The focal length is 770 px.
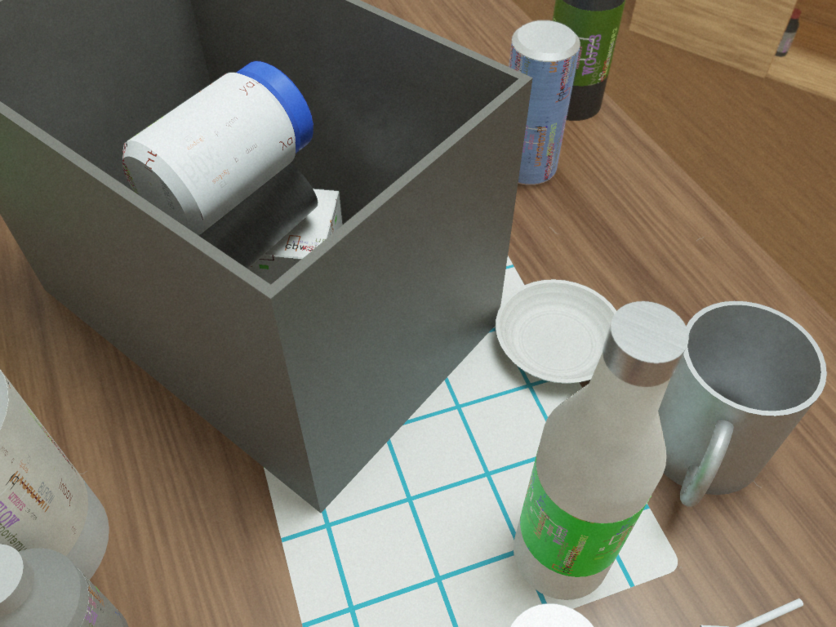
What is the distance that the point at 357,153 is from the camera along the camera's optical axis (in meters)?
0.564

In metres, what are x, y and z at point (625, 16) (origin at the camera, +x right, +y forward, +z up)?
(0.605, 2.245, 0.864)

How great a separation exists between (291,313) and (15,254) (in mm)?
405

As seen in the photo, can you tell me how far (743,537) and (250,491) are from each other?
0.319 m

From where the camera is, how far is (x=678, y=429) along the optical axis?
480mm

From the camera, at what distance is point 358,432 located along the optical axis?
481 millimetres

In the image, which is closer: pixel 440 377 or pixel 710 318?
pixel 710 318

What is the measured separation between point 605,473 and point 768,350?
0.208 meters

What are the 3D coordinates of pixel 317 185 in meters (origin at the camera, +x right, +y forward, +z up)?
(-0.082, 0.629, 0.104)

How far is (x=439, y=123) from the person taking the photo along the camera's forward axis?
0.486 meters

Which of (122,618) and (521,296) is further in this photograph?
(521,296)

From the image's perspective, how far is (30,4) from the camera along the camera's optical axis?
0.484 metres

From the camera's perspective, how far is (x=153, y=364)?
53.7cm

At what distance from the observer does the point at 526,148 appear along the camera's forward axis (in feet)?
2.145

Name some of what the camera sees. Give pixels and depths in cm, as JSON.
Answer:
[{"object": "mug", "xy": [747, 375], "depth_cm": 52.0}, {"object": "jar", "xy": [219, 145], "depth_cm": 41.5}]

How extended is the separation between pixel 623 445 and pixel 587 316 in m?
0.261

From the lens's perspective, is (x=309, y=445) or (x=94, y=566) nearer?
(x=309, y=445)

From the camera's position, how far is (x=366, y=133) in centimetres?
54.2
